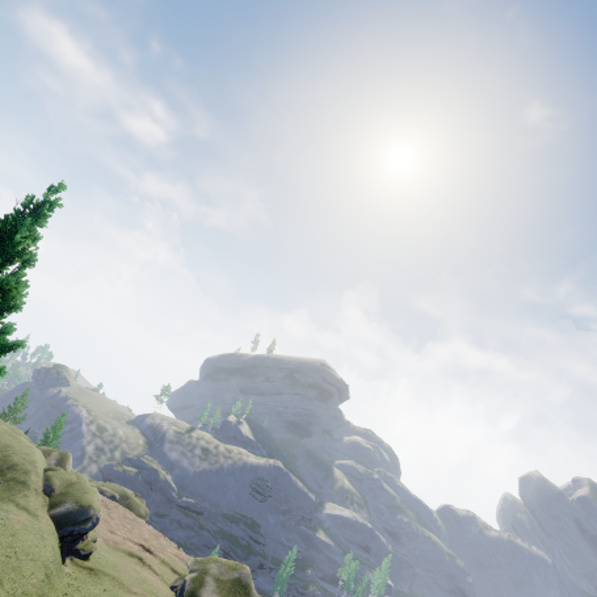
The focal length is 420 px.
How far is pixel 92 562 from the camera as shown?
37.7m

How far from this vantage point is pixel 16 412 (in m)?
64.8

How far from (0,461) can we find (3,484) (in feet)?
14.0

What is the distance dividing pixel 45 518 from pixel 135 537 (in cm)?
2608

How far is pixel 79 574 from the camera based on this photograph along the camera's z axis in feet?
113

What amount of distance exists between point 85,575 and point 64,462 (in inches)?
699

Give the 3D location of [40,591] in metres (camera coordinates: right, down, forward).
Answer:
(-16.15, 18.36, 24.57)

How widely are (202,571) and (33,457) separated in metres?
22.4

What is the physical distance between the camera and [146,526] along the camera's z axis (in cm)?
6208

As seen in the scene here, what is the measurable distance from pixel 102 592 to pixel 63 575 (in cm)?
337

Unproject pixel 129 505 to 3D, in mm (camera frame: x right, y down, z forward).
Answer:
(-28766, 35420, 68151)

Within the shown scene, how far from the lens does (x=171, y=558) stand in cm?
5636

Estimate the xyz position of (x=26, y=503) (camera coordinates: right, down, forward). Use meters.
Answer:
(-24.34, 18.46, 35.54)

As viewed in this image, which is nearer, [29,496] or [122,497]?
[29,496]

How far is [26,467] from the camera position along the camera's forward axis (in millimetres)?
40974

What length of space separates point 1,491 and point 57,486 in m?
5.48

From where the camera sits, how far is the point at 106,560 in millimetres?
39899

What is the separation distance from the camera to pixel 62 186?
10.4 m

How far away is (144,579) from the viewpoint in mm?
39203
